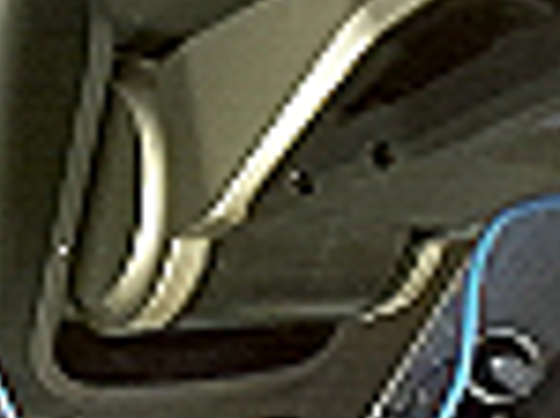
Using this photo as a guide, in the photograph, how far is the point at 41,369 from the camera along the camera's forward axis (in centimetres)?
30.9

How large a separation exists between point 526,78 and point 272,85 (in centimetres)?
8.1

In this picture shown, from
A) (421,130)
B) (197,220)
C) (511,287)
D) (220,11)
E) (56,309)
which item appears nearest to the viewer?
(421,130)

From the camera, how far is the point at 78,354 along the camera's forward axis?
0.351 meters

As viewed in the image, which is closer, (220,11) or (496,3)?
(496,3)

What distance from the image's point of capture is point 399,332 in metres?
0.527

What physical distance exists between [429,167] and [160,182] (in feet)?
0.334

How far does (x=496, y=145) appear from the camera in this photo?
0.227m

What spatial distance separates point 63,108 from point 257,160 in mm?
99

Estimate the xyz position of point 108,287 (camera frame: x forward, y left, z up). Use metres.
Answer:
(0.280, 0.074, -0.034)

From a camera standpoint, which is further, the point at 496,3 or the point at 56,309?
the point at 56,309

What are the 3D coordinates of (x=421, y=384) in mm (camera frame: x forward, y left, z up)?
(1273, -248, -316)

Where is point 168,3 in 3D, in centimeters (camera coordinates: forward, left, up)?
(37.2, 6.4, 11.7)

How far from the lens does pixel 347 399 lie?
19.92 inches

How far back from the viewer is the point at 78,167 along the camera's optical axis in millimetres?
284

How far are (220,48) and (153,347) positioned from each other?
20.4cm

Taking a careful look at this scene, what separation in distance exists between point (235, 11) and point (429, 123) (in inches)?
8.74

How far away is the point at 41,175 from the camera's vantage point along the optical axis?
0.955ft

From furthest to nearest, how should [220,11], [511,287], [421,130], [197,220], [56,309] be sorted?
[511,287], [220,11], [56,309], [197,220], [421,130]

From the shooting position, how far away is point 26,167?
29.0 cm

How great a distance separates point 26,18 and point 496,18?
18.9 cm

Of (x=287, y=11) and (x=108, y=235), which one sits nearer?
(x=287, y=11)

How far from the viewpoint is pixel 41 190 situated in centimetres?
29.3
